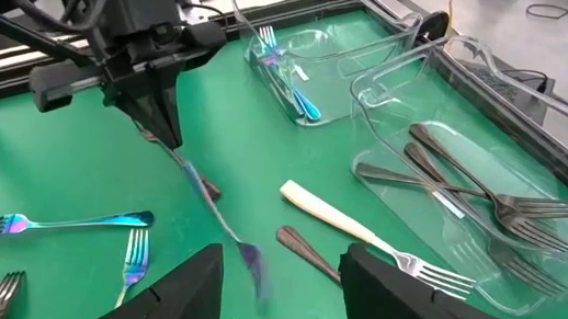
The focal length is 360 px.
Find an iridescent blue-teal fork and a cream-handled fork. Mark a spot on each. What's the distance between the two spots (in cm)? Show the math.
Iridescent blue-teal fork: pixel (10, 224), depth ≈ 39.2 cm
Cream-handled fork: pixel (305, 202), depth ≈ 38.4 cm
Difference in the image plane ≈ 32.8 cm
Depth difference = 39.2 - 38.4 = 0.8 cm
Distance = √(difference in the image plane² + depth difference²) = √(32.8² + 0.8²) = 32.8 cm
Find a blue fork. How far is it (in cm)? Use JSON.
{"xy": [269, 42], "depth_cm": 59.2}
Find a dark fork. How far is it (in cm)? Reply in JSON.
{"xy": [512, 219], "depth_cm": 34.6}
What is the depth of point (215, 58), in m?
0.599
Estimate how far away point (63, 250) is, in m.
0.387
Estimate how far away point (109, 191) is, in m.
0.434
